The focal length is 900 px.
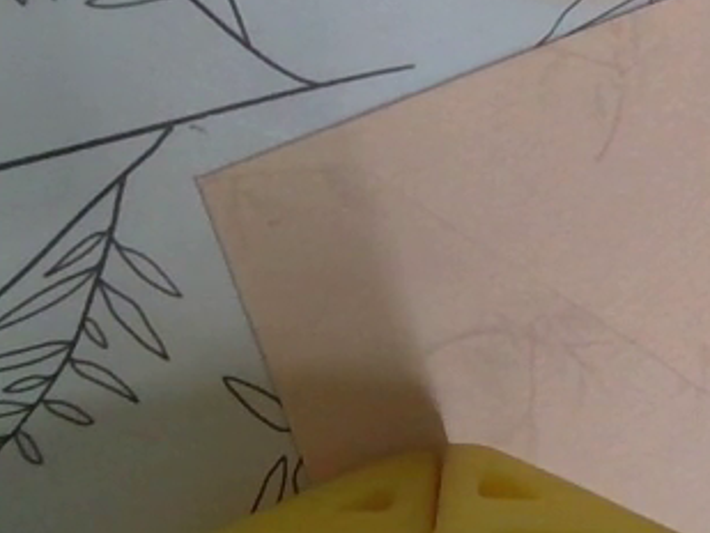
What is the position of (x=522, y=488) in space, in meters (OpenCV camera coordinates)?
(0.015, 0.020, 0.082)

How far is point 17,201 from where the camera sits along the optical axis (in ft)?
0.255

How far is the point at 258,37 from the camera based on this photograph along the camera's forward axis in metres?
0.082

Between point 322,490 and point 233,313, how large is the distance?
0.018 metres

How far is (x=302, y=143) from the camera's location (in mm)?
85

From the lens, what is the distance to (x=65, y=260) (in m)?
0.080

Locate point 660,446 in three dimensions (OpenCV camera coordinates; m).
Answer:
(0.036, 0.021, 0.107)

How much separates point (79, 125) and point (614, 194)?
5.7 centimetres

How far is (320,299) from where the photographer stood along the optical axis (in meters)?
0.089

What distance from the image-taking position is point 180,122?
3.19 inches

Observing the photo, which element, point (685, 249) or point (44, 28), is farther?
point (685, 249)

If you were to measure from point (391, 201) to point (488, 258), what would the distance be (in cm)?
1.3

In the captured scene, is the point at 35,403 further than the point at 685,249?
No

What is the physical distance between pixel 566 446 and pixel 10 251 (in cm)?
6.2

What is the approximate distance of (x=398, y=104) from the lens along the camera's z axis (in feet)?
0.288

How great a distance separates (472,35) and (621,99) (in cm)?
2.0

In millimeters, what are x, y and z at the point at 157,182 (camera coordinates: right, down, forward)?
(-18, -8, 81)

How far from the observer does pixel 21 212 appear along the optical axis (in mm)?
78

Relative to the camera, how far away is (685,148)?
10.1 cm

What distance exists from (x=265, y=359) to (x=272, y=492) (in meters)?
0.014
